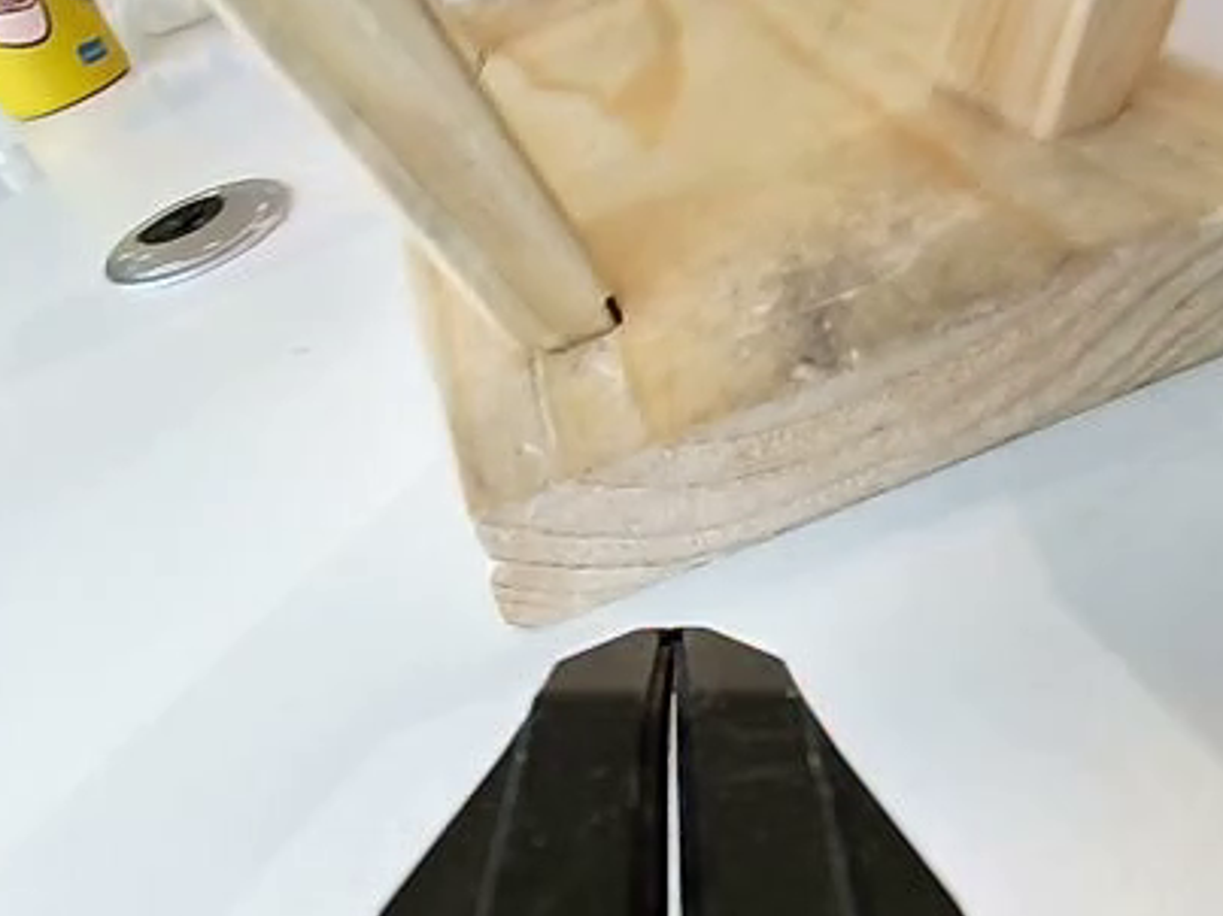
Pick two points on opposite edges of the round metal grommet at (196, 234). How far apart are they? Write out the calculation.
Physical size ≈ 5.9 cm
Edge pixels: (108, 278), (287, 189)
Size in pixels = √((287 − 108)² + (278 − 189)²) = 200 px
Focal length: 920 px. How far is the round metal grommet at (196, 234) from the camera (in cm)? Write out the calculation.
Distance from the camera = focal length × physical size / size in pixels = 920 × 5.9 / 200 = 27.1 cm
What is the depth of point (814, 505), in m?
0.141
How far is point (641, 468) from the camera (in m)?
0.129
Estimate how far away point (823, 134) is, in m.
0.171
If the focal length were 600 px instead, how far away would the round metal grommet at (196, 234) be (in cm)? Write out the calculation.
Distance from the camera = focal length × physical size / size in pixels = 600 × 5.9 / 200 = 17.7 cm
